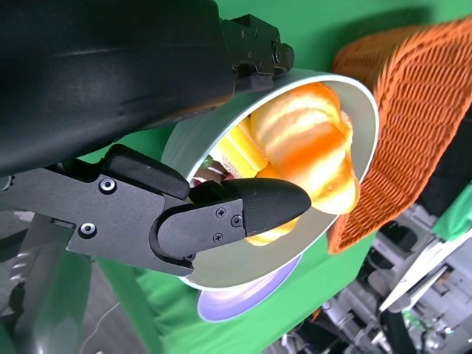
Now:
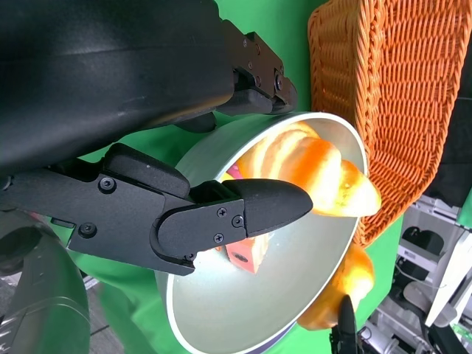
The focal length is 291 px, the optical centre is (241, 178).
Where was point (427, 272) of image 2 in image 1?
[393, 265]
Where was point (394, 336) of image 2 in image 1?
[350, 311]
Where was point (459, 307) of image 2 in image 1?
[414, 297]
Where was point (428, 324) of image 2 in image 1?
[382, 309]
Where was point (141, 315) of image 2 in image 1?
[144, 278]
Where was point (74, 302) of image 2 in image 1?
hidden
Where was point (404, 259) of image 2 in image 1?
[376, 250]
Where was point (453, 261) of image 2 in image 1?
[419, 262]
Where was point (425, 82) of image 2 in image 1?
[427, 122]
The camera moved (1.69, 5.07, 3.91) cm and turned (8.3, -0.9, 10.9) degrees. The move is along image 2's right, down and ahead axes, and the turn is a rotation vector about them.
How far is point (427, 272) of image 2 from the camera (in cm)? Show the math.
Match in image 1: (393, 265)
Lens distortion: small
Without the rotation = (393, 265) rotated by (-8.3, 0.9, -10.9) degrees = (425, 281)
Shift in y = 281 − 272 = 9 px, too small to triangulate
Depth ≈ 127.0 cm
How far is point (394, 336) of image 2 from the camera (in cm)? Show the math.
Match in image 1: (350, 311)
Lens distortion: small
Without the rotation = (350, 311) rotated by (-8.3, 0.9, -10.9) degrees = (393, 340)
Shift in y = 340 − 336 = 4 px, too small to triangulate
Depth ≈ 290.8 cm
